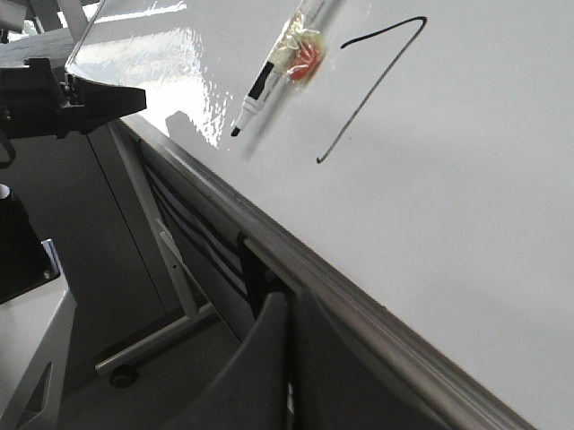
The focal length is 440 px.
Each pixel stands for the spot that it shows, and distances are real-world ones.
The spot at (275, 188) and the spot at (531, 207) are 6.4 inches apart.
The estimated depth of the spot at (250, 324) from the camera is 22.4 inches.
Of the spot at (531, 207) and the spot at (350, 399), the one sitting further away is the spot at (531, 207).
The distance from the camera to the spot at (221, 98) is 15.6 inches.
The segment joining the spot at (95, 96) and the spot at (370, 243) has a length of 12.4 inches.
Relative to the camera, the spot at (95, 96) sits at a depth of 16.3 inches.
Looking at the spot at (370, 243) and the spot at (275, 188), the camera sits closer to the spot at (370, 243).
